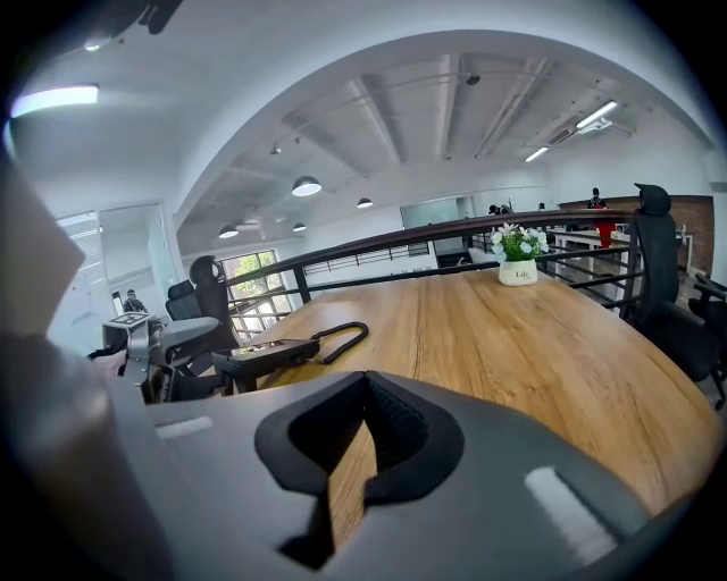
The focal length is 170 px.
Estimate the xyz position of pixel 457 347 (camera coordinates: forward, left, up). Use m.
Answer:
(0.289, -0.162, -0.111)

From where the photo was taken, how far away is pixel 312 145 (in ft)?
10.44

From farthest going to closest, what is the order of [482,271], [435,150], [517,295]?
[435,150] > [482,271] > [517,295]

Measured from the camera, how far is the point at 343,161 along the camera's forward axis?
420.5cm

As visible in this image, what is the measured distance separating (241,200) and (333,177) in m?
2.92

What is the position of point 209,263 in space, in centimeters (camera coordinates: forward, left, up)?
(88.6, 103.8, 15.4)

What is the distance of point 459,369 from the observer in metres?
0.24

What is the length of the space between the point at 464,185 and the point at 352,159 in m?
3.74

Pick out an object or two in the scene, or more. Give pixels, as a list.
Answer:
- white beamed ceiling (456, 101)

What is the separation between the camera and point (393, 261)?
6.42m

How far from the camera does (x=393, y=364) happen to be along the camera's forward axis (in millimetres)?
294

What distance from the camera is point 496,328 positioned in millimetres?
302

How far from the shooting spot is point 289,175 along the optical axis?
404.0cm

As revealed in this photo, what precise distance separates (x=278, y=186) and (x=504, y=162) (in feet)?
23.32

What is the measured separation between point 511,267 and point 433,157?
6.13 m

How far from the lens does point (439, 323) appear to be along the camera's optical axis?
381 mm

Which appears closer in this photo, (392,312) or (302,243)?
(392,312)

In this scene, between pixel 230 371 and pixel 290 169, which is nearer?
pixel 230 371
